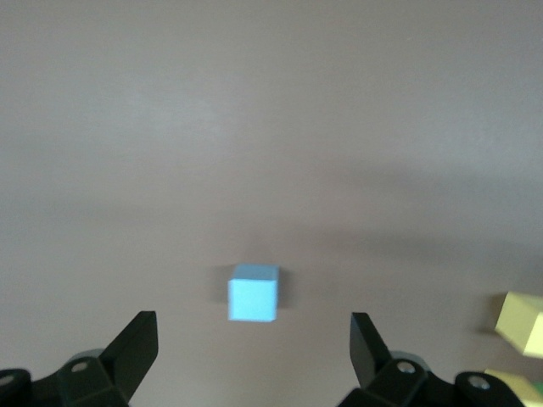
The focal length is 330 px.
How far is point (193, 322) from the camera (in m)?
0.524
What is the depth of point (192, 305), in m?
0.519
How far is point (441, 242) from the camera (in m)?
0.479
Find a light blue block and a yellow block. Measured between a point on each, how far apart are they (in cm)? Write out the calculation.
Light blue block: pixel (253, 281), depth ≈ 44.4 cm
Yellow block: pixel (519, 326), depth ≈ 45.2 cm
Gap across the image ≈ 37.4 cm
Depth gap = 45.2 - 44.4 = 0.8 cm
Straight-line distance = sqrt(gap across the image^2 + depth gap^2) = sqrt(37.4^2 + 0.8^2) = 37.4 cm
